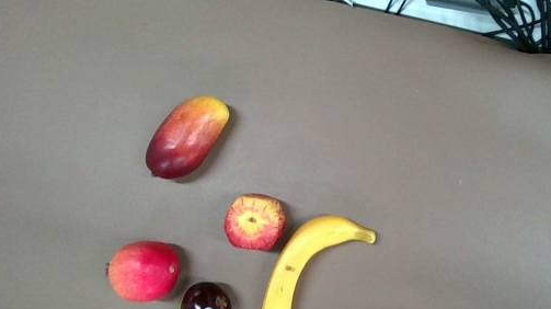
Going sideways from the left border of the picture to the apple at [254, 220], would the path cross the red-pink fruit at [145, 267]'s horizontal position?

Yes.

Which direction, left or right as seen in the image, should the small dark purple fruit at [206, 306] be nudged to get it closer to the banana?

Right.

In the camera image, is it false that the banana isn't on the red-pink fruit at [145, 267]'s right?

Yes.

